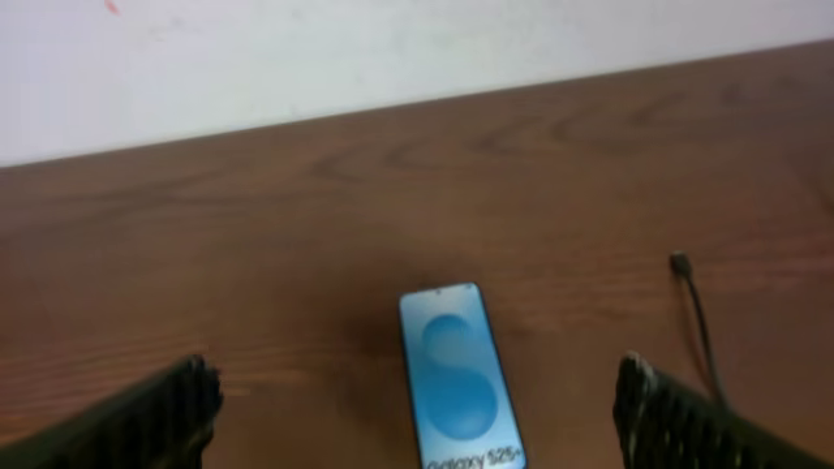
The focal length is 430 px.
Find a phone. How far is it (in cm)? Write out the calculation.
Position in the image: (461, 405)
Opposite edges: (411, 390), (502, 373)
Size in the image = √((502 − 411)² + (390 − 373)²) = 93 px
Real size ≈ 7.2 cm
Distance from the camera = focal length × real size / size in the image = 430 × 7.2 / 93 = 33.3 cm
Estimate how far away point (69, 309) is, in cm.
39.8
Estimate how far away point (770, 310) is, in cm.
36.3
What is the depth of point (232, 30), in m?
0.453
